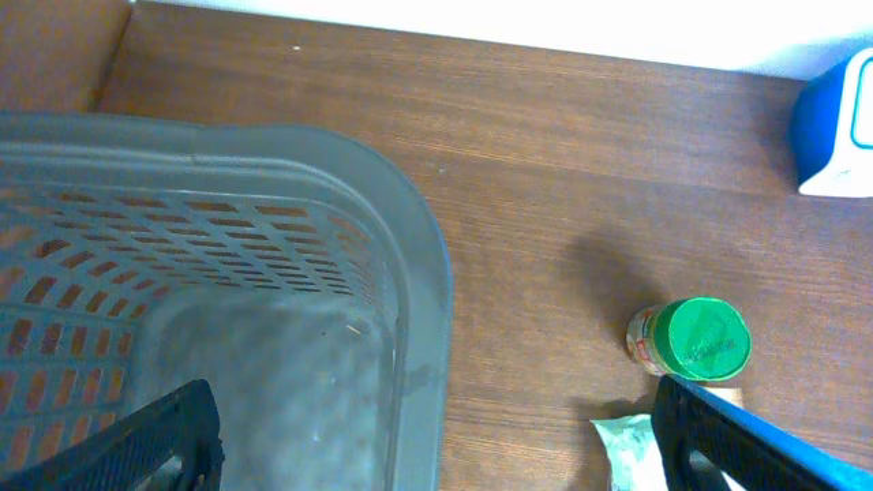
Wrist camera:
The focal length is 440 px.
- fingertips to the grey basket at (225, 257): 0.27 m
